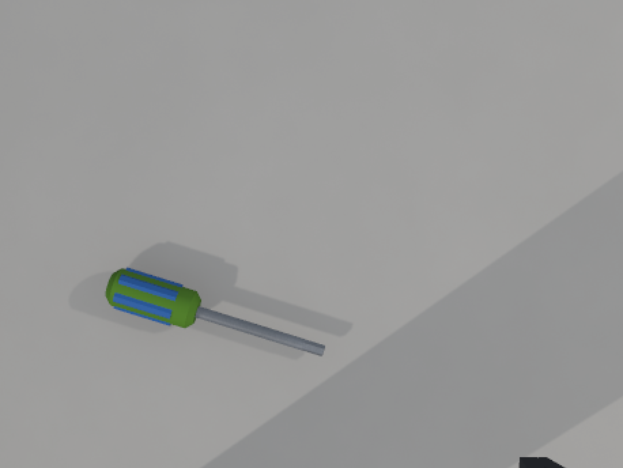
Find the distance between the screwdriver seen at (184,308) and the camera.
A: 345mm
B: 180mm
A
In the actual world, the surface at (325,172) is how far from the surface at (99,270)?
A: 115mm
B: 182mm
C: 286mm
A
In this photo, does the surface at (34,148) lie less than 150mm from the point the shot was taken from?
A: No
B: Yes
A
